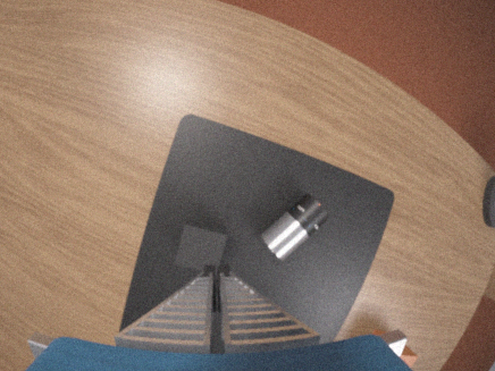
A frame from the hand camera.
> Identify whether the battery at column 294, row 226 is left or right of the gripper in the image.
right
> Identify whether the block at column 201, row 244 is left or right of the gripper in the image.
left
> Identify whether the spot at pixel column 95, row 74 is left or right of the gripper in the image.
left
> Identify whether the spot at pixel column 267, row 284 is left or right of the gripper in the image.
right
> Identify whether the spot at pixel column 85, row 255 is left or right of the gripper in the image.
left
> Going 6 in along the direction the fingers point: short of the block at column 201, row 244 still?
no
